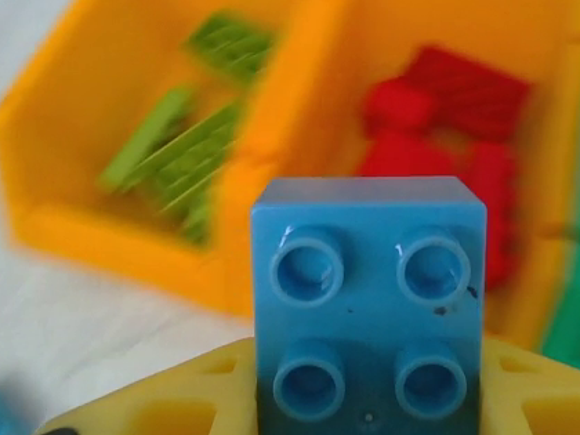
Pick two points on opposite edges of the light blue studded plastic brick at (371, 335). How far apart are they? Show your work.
Real span ≈ 3.1 cm
Opposite edges: (254, 335), (482, 335)
Apparent span = 482 - 254 = 228 px
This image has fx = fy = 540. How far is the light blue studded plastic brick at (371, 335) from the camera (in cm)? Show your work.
Depth = focal length * real span / apparent span = 540 * 3.1 / 228 = 7.3 cm
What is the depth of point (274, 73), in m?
0.23
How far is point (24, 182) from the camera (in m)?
0.25
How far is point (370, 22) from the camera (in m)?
0.28
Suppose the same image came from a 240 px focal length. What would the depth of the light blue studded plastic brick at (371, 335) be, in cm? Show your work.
Depth = focal length * real span / apparent span = 240 * 3.1 / 228 = 3.3 cm
